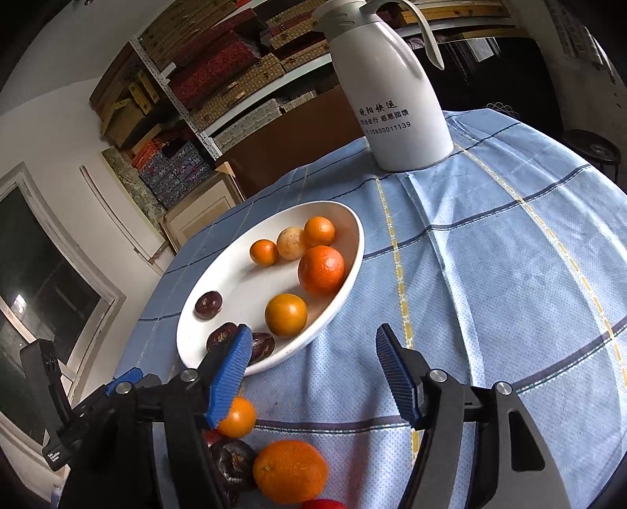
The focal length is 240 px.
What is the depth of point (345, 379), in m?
0.165
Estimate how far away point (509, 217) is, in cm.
17.4
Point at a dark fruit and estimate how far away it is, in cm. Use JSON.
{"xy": [207, 306], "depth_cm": 28.7}
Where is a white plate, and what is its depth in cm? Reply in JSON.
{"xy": [245, 285], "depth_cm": 31.9}
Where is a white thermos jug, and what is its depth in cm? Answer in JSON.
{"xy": [386, 85], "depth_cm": 24.4}
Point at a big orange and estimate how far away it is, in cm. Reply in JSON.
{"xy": [321, 266], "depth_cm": 19.9}
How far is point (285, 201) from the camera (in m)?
0.488
